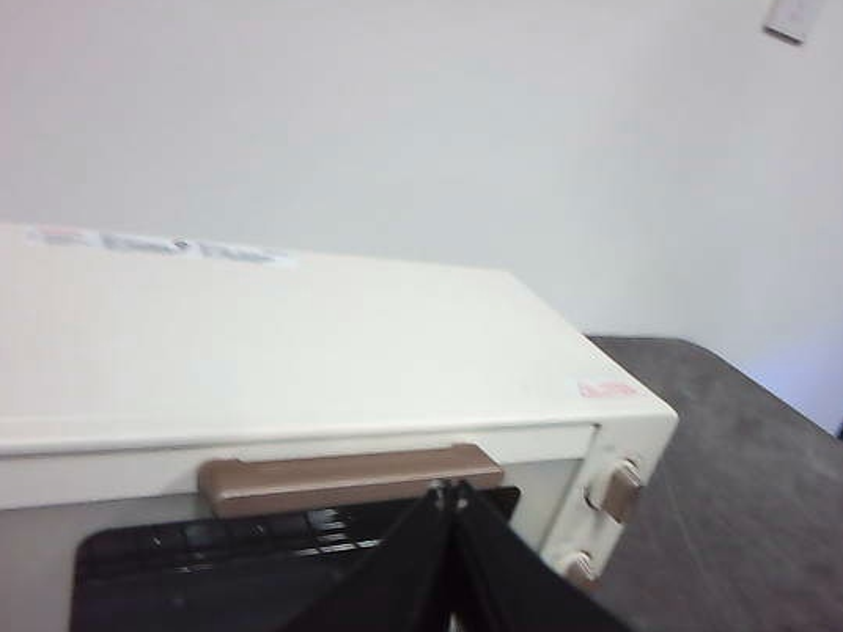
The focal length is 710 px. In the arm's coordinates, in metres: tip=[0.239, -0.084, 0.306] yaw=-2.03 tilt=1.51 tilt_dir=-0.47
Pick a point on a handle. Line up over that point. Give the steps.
Handle: pixel (348, 478)
Spot straight below the gripper: below the image
Offset right in the image: about -0.019 m
Offset up in the image: about 0.148 m
Image right, in the arm's axes = (cos(yaw), sin(yaw)) = (cos(-2.03), sin(-2.03)) = (-0.443, -0.896)
Image up, in the arm's axes = (-sin(yaw), cos(yaw)) = (0.896, -0.443)
Move = offset right * image right + offset up * image up = -0.019 * (-0.443, -0.896) + 0.148 * (0.896, -0.443) = (0.141, -0.049) m
Goal = tip + move = (0.239, -0.084) + (0.141, -0.049) = (0.380, -0.133) m
Distance to move = sqrt(0.141^2 + (-0.049)^2) = 0.149 m
Already lined up (within 0.02 m)? 0.149 >= 0.02, so no
